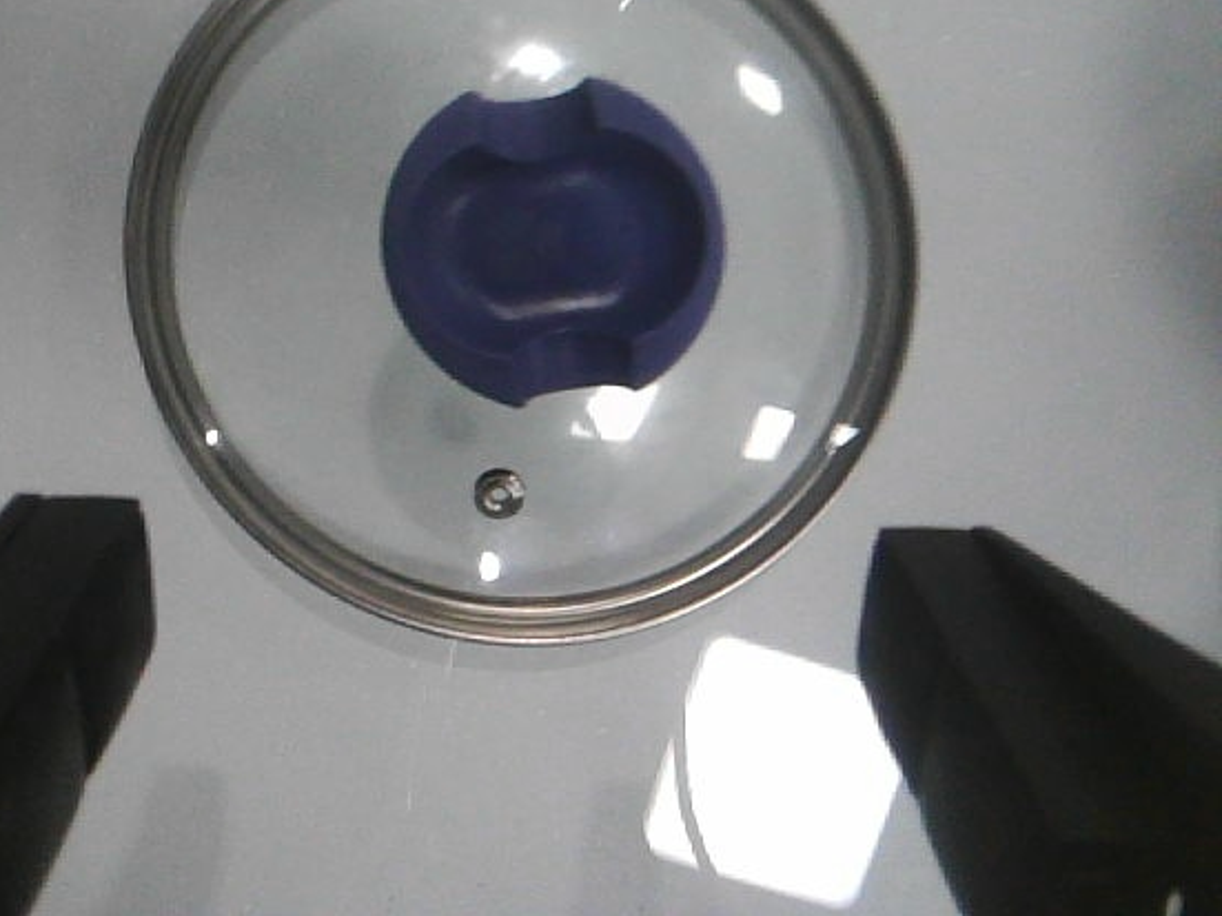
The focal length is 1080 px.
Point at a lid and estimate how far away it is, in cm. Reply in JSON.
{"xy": [524, 251], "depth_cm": 19.6}
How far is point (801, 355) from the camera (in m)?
0.25
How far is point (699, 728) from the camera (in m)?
0.25
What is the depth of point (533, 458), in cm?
24.9
